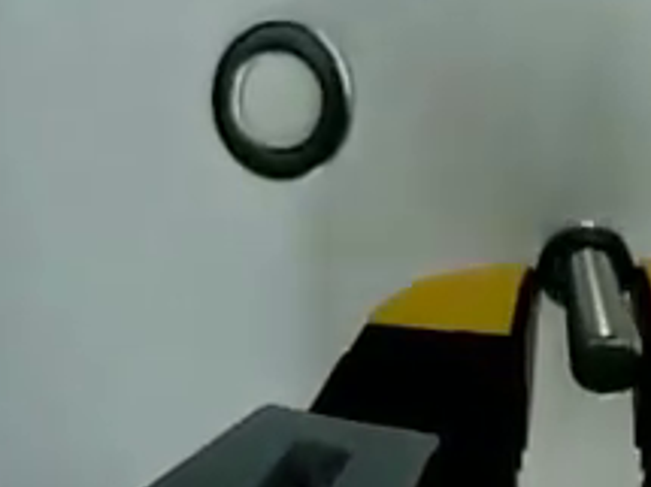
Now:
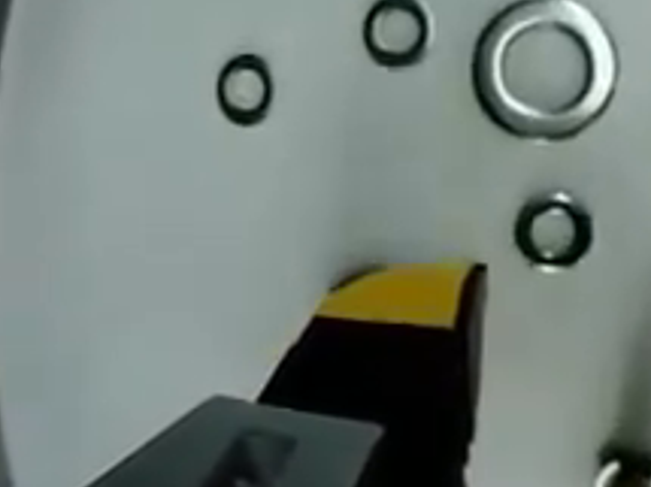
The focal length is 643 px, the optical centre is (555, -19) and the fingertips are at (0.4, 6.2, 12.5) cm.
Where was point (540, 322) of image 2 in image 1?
[434, 57]
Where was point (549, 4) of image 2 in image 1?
out of view
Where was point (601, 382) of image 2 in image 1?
[515, 132]
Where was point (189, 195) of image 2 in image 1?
out of view
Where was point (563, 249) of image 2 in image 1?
out of view
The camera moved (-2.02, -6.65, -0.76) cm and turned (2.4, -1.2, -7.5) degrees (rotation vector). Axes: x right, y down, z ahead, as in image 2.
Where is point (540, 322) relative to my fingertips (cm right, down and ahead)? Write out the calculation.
Same point in image 1: (434, 57)
Lens distortion: too large to triangulate
Depth ≈ 14.5 cm
Right of the camera ≈ -0.4 cm
Down from the camera ≈ 8.5 cm
From the fingertips = (right, down, depth) - fingertips = (-0.4, 8.5, 14.5) - (0.4, 6.2, 12.5) = (-0.8, 2.3, 2.0) cm
If I closed now, would that point be between the fingertips? no
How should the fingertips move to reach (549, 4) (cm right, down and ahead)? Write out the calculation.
Same point in image 1: out of view, so can't triangulate
Depth ≈ 16.3 cm
Right of the camera = (x - centre x) · depth / focal length = (549 - 555) · 16.3 / 643 = -0.2 cm
Down from the camera = (y - centre y) · depth / focal length = (4 - (-19)) · 16.3 / 643 = 0.6 cm
From the fingertips = (right, down, depth) - fingertips = (-0.2, 0.6, 16.3) - (0.4, 6.2, 12.5) = (-0.6, -5.6, 3.8) cm
If I closed now, would that point be between the fingertips? no
